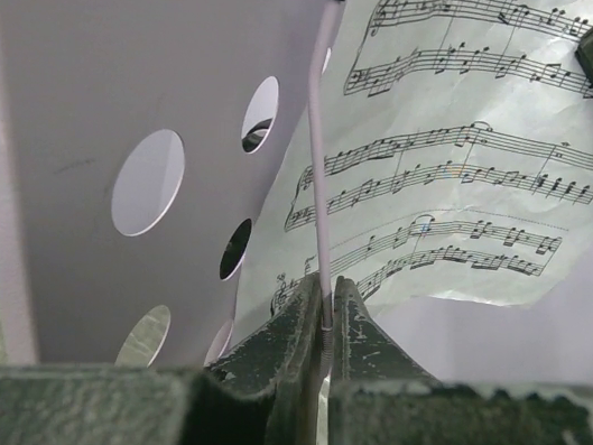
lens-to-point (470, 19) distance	0.168 metres
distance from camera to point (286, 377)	0.075 metres
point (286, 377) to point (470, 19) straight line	0.149 metres
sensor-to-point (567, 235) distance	0.239 metres
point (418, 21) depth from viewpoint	0.157 metres
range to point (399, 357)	0.084 metres
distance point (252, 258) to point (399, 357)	0.080 metres
